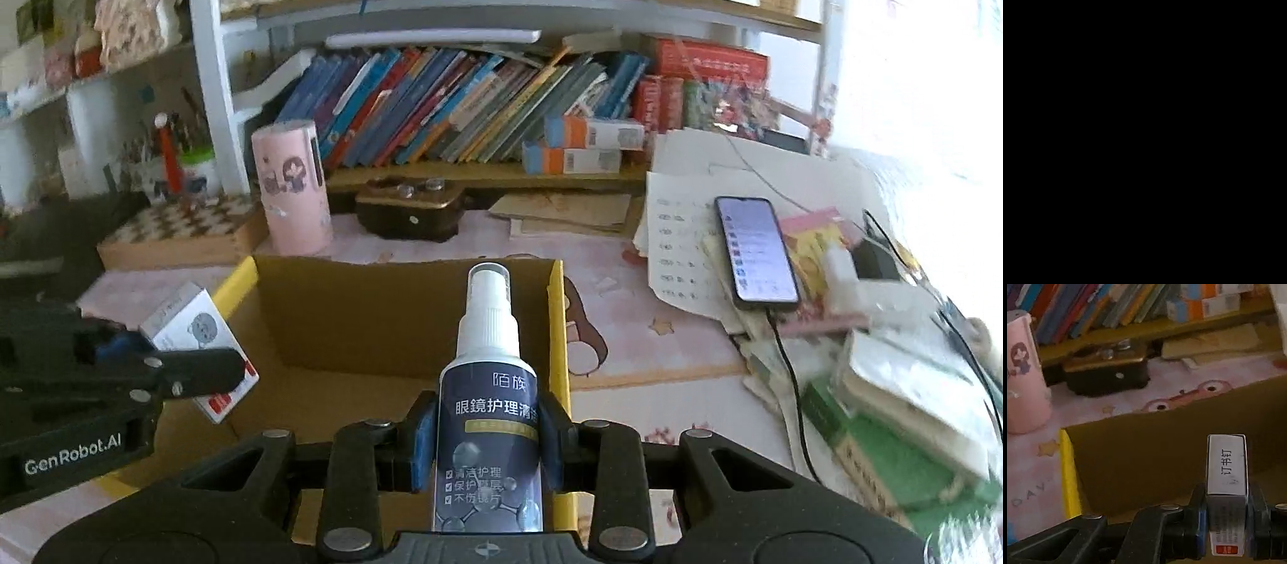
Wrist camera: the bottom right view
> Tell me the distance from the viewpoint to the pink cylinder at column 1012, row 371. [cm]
Estimated at 46.6 centimetres.
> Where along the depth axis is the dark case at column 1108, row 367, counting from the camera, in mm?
546 millimetres, roughly.
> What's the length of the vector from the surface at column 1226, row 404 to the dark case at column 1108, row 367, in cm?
Somewhere around 27.3 centimetres.
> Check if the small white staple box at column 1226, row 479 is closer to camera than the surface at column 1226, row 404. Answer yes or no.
Yes
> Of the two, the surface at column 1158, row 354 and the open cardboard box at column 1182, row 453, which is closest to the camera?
The open cardboard box at column 1182, row 453 is nearer the lens.
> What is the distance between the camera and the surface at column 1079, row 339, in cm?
I'd say 68.2 centimetres.
